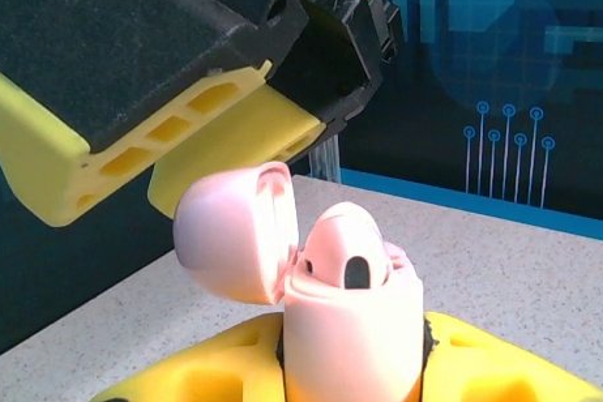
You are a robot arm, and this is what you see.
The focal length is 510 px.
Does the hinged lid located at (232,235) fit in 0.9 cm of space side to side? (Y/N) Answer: N
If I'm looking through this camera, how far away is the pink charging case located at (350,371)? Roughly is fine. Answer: 7 cm
